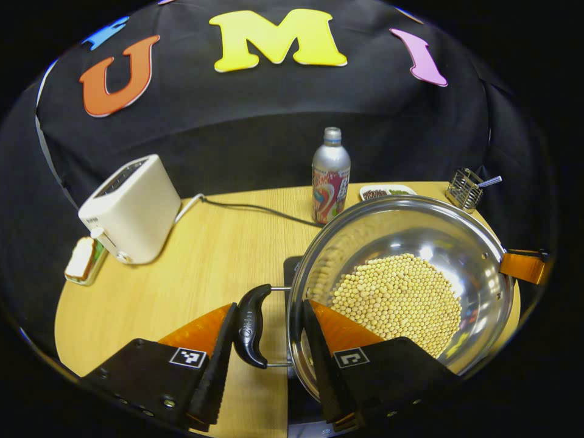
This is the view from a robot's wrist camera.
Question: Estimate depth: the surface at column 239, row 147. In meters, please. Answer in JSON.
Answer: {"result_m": 0.468}

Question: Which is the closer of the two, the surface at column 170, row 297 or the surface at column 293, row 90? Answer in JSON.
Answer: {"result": "surface at column 170, row 297"}

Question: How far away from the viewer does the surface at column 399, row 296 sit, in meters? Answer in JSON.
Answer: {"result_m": 0.178}

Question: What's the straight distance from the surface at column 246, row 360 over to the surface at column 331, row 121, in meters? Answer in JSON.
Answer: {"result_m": 0.551}

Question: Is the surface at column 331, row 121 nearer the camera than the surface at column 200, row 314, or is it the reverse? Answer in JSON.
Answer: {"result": "surface at column 200, row 314"}

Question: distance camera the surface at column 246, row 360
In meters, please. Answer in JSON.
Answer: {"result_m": 0.091}

